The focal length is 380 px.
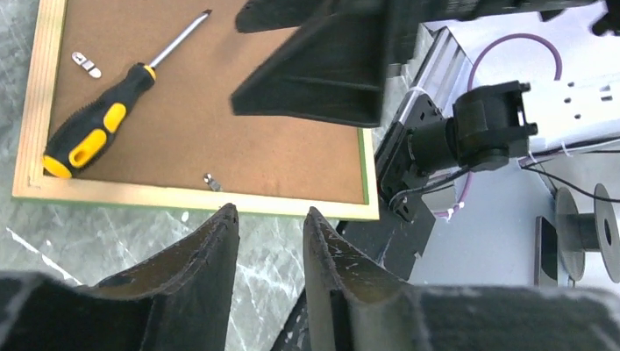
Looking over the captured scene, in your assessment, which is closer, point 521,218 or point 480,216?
point 480,216

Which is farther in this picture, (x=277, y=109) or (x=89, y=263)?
(x=89, y=263)

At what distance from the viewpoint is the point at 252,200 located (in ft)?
1.08

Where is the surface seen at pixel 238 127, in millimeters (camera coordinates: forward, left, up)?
(340, 65, 43)

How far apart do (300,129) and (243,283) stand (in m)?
0.16

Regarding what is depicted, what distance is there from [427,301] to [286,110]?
0.583 ft

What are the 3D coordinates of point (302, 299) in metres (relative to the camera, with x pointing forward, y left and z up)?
(0.366, 0.007, -0.119)

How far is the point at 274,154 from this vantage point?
360 mm

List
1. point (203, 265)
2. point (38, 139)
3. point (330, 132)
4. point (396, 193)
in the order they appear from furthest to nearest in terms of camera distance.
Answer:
point (396, 193) → point (330, 132) → point (38, 139) → point (203, 265)

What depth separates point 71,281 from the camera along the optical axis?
0.24 meters

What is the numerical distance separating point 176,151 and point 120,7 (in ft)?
0.41

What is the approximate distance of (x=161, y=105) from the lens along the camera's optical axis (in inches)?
11.68

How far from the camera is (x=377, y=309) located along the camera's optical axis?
0.126 feet

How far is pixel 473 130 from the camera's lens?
1.381ft

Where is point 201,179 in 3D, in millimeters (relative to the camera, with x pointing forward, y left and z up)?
(307, 90, -3)

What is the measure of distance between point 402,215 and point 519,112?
0.17 metres

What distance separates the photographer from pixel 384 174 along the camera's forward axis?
46.5 centimetres

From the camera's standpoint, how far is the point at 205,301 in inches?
3.14

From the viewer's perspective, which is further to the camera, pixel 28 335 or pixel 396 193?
pixel 396 193

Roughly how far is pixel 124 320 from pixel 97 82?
0.904 feet

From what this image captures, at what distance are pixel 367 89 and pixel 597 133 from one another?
1.067ft

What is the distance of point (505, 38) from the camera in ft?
2.15

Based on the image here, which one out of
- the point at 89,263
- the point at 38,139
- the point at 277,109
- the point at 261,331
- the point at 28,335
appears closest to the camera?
the point at 28,335
